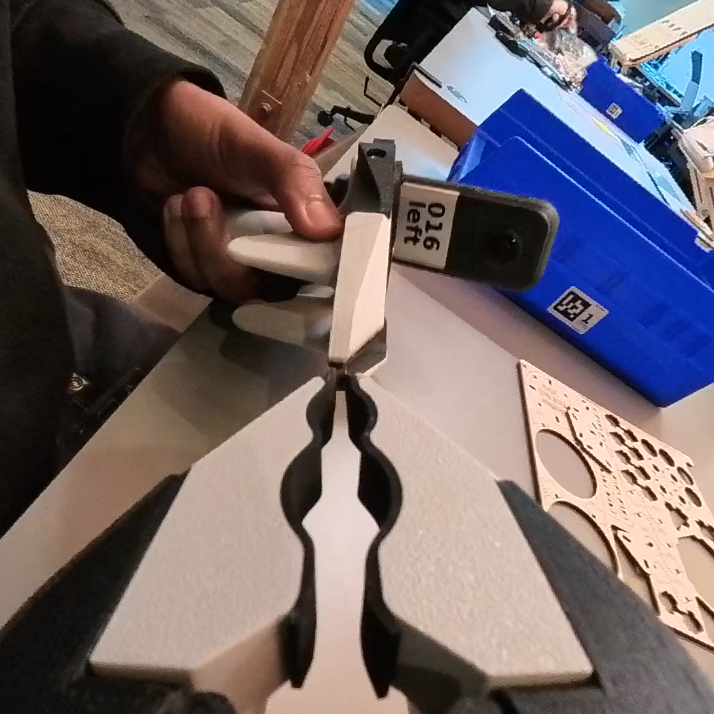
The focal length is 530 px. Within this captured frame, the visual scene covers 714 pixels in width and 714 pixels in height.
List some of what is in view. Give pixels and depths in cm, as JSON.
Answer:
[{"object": "grey table", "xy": [464, 373], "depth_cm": 35.6}, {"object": "thin wooden cut-out sheet", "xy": [627, 483], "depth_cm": 36.7}, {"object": "blue bin", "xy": [634, 258], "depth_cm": 42.3}]

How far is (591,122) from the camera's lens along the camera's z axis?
145.7 cm

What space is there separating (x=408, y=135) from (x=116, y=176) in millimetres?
441

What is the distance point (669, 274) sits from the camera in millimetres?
421

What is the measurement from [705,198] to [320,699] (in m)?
1.383

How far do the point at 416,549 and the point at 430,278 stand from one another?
0.361 metres

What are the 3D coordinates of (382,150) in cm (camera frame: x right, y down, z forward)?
(1.0, -7.7, 21.7)

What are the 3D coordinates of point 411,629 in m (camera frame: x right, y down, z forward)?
(0.007, 0.036, 0.065)

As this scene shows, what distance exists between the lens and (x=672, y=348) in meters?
0.456

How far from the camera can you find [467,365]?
366 millimetres

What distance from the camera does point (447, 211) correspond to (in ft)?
0.922

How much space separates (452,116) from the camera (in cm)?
70.2

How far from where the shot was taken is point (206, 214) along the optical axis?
8.83 inches

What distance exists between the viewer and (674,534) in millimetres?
353
